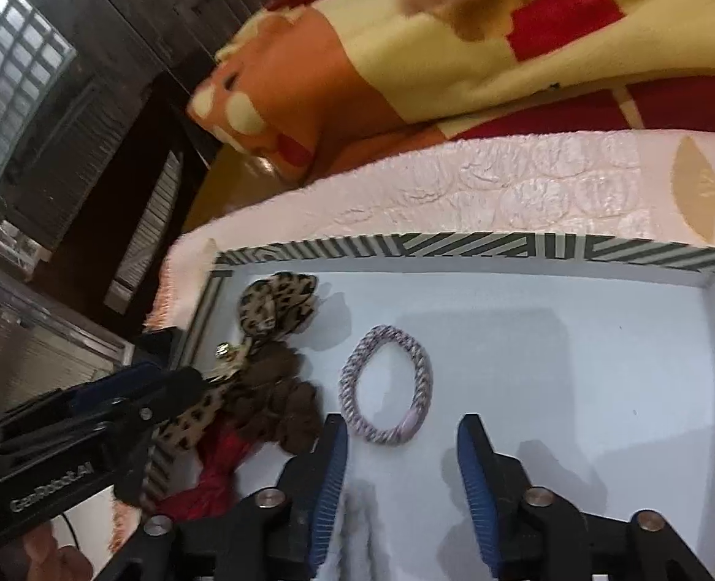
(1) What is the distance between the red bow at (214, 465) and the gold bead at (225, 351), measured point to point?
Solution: 2.9 in
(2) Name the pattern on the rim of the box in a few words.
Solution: dark green and pale stripes
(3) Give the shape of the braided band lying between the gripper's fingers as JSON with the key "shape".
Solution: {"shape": "oval ring"}
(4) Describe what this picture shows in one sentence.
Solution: A black robotic gripper is held over a shallow white box containing a braided band and some fabric hair accessories, with a colorful blanket behind it.
